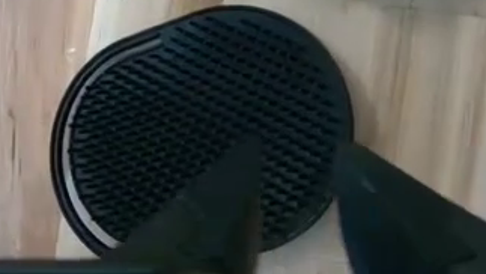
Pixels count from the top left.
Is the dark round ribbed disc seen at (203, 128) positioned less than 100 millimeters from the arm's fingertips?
Yes.
